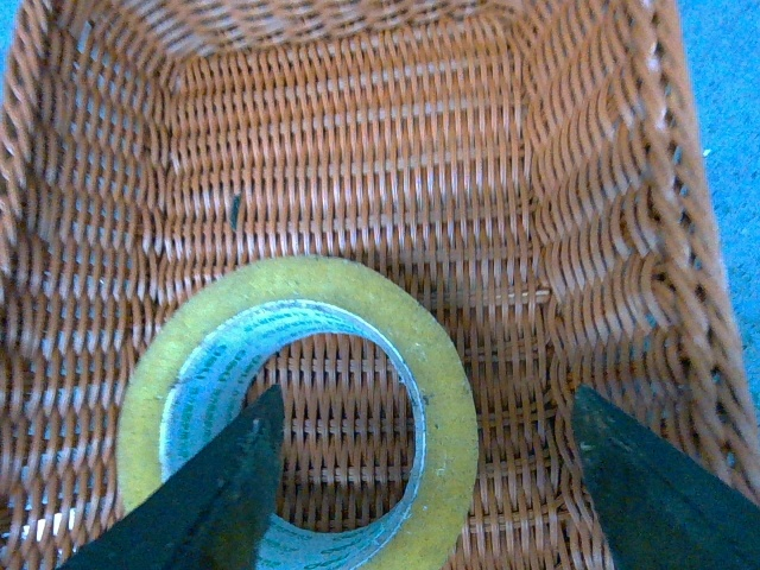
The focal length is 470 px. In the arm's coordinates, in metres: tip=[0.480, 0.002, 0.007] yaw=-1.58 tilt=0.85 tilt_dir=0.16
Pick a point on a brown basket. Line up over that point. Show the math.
Brown basket: pixel (496, 153)
Where the gripper would land: (429, 407)
Gap right in the image ≈ 0.027 m
Gap up in the image ≈ 0.109 m
Image right, in the arm's axes = (cos(yaw), sin(yaw)) = (cos(-1.58), sin(-1.58)) = (-0.009, -1.000)
Image up, in the arm's axes = (-sin(yaw), cos(yaw)) = (1.000, -0.009)
Move = gap right * image right + gap up * image up = 0.027 * (-0.009, -1.000) + 0.109 * (1.000, -0.009) = (0.109, -0.028) m
Target = tip + move = (0.480, 0.002) + (0.109, -0.028) = (0.589, -0.026) m
Distance to move = sqrt(0.109^2 + (-0.028)^2) = 0.113 m
Lined up to begin with (within 0.02 m)? 0.113 >= 0.02, so no
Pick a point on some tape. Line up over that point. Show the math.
Tape: pixel (191, 380)
Where the gripper would land: (429, 407)
Gap right in the image ≈ -0.075 m
Gap up in the image ≈ 0.009 m
Image right, in the arm's axes = (cos(yaw), sin(yaw)) = (cos(-1.58), sin(-1.58)) = (-0.009, -1.000)
Image up, in the arm's axes = (-sin(yaw), cos(yaw)) = (1.000, -0.009)
Move = gap right * image right + gap up * image up = -0.075 * (-0.009, -1.000) + 0.009 * (1.000, -0.009) = (0.010, 0.075) m
Target = tip + move = (0.480, 0.002) + (0.010, 0.075) = (0.490, 0.077) m
Distance to move = sqrt(0.010^2 + 0.075^2) = 0.076 m
Lined up to begin with (within 0.02 m)? 0.076 >= 0.02, so no
